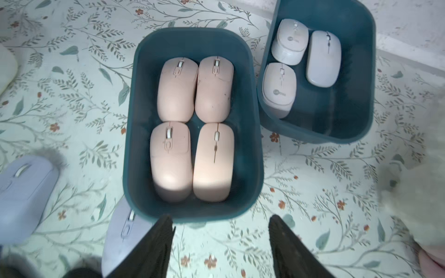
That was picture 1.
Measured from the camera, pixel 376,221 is 251 mm away.
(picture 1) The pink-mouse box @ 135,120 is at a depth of 209 mm.
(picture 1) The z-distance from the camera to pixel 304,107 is 289 mm.
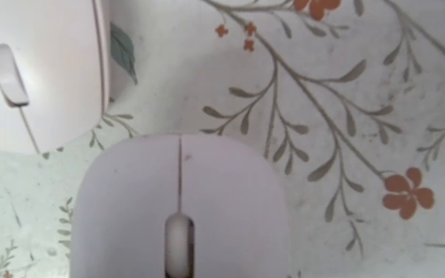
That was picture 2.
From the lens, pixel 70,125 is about 97 mm away.
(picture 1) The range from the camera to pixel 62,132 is 254 mm.
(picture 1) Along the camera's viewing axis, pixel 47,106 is 263 mm out.
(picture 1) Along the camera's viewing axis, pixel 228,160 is 234 mm out.
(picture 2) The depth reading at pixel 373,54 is 122 mm.
